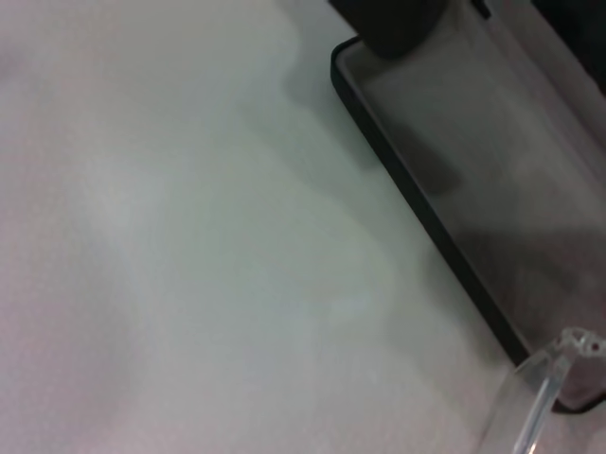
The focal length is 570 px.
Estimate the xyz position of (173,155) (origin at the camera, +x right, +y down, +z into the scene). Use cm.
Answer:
(-5.5, -3.0, 23.5)

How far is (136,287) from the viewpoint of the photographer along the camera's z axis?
219 millimetres

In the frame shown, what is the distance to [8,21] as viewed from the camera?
25.2 centimetres

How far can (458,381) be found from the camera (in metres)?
0.211

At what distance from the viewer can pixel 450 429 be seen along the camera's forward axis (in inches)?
8.11

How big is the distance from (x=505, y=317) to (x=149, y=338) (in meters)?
0.132

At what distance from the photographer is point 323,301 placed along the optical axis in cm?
21.8

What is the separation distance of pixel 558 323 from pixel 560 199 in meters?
0.049

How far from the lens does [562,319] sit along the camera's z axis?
0.213 m

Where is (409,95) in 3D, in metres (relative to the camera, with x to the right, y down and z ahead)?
(0.041, -0.055, 0.237)

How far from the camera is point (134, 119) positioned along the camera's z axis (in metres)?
0.239

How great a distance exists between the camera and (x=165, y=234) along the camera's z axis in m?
0.225

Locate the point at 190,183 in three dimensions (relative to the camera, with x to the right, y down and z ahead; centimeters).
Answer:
(-4.8, -1.8, 23.1)

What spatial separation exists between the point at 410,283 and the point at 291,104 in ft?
0.294

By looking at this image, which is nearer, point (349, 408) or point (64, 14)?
point (349, 408)

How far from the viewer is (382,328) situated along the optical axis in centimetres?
21.6

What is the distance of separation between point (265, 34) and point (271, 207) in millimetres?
80

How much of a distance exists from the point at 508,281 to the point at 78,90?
0.191 m

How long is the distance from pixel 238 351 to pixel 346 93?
114 mm
